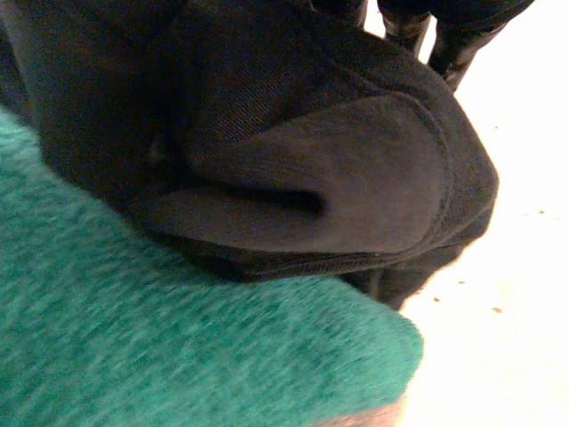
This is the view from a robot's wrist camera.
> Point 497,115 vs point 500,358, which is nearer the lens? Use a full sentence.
The nearer to the camera, of point 497,115 and point 500,358, is point 500,358.
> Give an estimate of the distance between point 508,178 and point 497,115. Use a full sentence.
As the crow flies, point 508,178 to point 497,115 is 3.8 in.
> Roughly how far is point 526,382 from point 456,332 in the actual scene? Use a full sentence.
The segment joining point 526,382 and point 456,332 has a length of 3.6 in.
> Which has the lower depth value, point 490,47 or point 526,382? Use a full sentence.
Out of point 490,47 and point 526,382, closest to the camera is point 526,382.
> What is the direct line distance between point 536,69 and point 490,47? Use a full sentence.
The distance separating point 536,69 and point 490,47 is roughly 2.9 in.
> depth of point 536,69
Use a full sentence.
The z-distance from the camera to point 536,69 is 20.0 in.
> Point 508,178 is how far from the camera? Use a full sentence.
The estimated depth of point 508,178 from the camera is 19.0 in.
